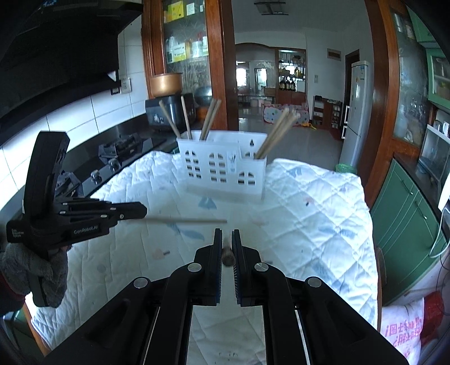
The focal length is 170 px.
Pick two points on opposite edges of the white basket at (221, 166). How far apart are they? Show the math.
Real size ≈ 15.4 cm
Edge pixels: (220, 197), (222, 131)
Apparent size = √((222 − 220)² + (197 − 131)²) = 66 px
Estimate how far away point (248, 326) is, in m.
0.179
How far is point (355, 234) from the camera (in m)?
0.273
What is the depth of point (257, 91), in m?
4.363
